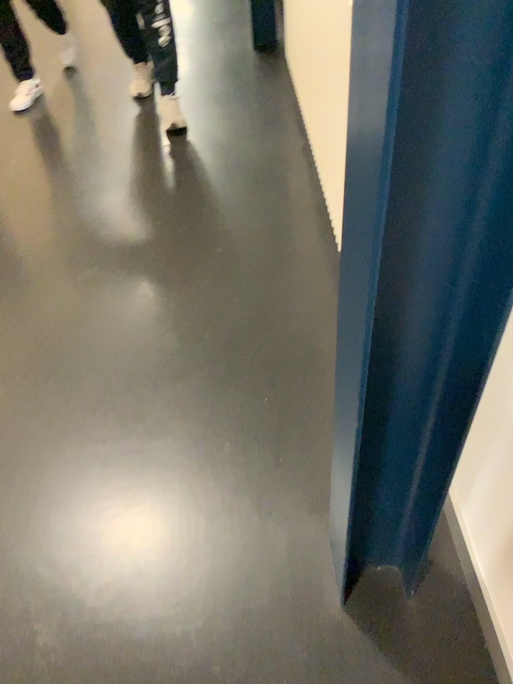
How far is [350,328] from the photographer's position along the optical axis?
0.69m

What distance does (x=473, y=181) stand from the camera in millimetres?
560

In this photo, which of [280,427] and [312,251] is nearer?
[280,427]

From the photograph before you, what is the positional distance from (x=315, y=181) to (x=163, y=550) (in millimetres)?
1651

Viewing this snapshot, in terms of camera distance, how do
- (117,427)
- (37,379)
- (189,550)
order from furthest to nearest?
(37,379) → (117,427) → (189,550)

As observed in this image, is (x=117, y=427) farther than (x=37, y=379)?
No

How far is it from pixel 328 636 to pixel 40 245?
1772 mm

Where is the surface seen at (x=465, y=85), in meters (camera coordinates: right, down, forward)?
(0.18, -0.22, 0.50)

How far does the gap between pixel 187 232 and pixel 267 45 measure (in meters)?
1.93

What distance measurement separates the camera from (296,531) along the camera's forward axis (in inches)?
52.6

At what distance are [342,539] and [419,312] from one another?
0.50 meters

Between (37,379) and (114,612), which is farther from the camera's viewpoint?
(37,379)

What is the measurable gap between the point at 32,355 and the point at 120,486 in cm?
61

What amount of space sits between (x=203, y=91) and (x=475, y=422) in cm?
269

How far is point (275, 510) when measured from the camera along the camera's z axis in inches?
54.4

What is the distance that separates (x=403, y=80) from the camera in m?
0.51

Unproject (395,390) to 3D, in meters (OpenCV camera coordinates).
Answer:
(0.20, 0.08, 0.80)

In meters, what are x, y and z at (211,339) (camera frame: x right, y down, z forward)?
(-0.14, 0.01, 1.81)

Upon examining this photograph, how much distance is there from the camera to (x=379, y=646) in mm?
1159

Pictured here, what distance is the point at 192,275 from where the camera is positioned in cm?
204

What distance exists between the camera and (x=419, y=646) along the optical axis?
1152 mm

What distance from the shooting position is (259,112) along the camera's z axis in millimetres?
2943

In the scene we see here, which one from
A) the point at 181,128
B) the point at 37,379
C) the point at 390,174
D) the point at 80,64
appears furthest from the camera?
the point at 80,64
